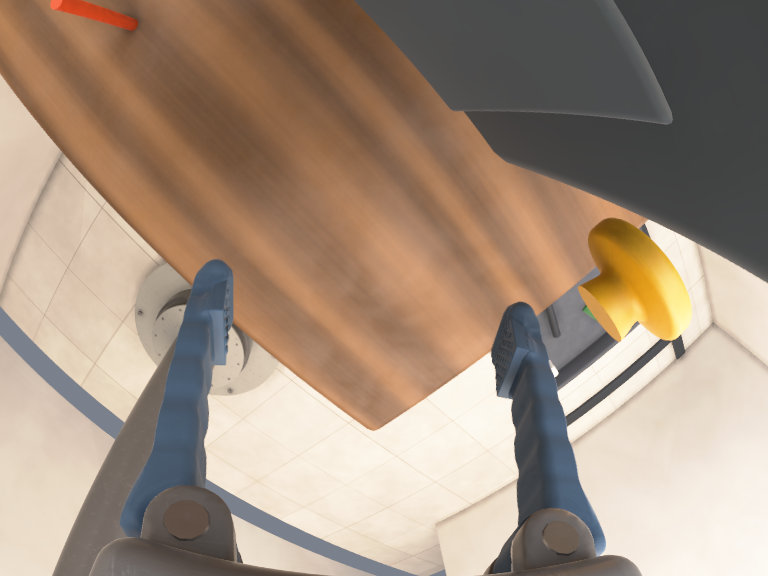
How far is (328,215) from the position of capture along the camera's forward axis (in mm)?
215

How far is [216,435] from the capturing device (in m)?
1.445

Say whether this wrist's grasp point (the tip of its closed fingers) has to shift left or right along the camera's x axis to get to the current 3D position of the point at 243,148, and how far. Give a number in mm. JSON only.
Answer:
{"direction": "left", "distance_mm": 70}

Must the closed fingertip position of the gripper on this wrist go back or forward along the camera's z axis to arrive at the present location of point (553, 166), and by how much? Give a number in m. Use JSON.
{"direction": "back", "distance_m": 0.104}

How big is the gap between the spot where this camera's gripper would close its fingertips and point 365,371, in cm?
10.0

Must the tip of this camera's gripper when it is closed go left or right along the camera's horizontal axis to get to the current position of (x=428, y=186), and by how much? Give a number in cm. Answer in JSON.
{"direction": "right", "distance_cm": 3.2}

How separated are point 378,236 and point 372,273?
0.024 metres

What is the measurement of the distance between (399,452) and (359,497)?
383 millimetres

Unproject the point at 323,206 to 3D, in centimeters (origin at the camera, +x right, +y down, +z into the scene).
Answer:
(-3.4, -4.6, 21.3)

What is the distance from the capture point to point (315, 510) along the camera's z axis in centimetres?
172.1

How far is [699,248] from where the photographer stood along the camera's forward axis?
1262 mm

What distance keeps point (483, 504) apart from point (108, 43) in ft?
7.146

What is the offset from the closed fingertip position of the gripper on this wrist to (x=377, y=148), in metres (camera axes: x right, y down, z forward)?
(0.003, -0.087, 0.025)

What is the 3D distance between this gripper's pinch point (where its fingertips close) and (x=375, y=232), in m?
0.063

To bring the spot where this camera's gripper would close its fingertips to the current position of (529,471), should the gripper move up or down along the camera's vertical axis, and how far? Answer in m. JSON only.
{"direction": "down", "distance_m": 0.042}

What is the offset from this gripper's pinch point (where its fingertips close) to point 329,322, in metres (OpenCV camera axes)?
(-0.028, 0.011, 0.068)

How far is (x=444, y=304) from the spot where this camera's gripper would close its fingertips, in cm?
8.4

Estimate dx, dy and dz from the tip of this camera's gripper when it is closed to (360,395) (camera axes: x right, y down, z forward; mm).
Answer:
(-10, 67, 97)

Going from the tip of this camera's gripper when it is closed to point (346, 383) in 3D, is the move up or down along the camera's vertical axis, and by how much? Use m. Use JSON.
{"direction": "down", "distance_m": 0.057}

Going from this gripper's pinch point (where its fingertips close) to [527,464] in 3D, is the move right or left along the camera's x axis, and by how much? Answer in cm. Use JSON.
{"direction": "right", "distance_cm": 5.0}
